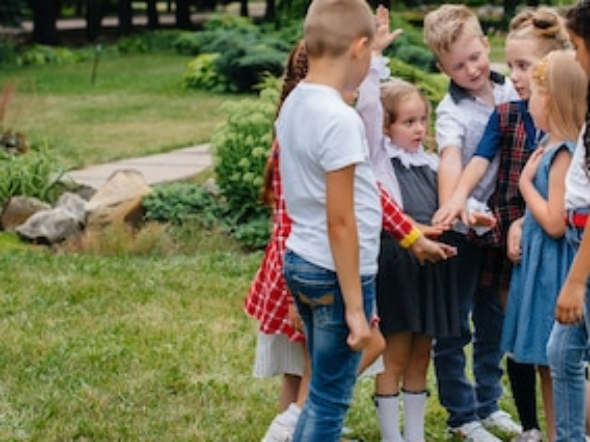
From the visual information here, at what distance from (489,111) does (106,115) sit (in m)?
10.7

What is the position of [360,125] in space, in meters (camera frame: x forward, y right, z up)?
(3.24, 0.18, 0.26)

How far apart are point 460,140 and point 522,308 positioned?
0.64 metres

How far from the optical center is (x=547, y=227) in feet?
12.0

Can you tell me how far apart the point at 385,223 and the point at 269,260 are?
1.66 feet

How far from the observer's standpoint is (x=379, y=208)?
3.42 m

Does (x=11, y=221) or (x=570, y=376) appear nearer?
(x=570, y=376)

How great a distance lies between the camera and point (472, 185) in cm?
399

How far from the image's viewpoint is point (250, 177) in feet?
24.6

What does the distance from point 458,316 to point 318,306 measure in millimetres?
827

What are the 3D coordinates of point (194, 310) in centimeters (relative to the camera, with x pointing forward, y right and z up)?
(596, -49, -44)

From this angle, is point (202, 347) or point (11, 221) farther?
point (11, 221)

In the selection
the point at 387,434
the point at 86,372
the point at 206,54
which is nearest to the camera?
the point at 387,434

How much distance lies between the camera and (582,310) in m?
3.52

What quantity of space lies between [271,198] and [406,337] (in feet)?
2.26

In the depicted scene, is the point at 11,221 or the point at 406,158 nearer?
the point at 406,158

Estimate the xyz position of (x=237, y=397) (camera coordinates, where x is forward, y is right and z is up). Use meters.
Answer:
(4.82, -0.22, -0.71)

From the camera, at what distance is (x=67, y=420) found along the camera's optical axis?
4562 mm

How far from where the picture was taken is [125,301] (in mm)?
6089

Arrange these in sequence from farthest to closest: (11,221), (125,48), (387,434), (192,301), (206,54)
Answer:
1. (125,48)
2. (206,54)
3. (11,221)
4. (192,301)
5. (387,434)

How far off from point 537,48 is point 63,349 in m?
2.55

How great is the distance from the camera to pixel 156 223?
24.9ft

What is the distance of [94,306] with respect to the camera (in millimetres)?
6015
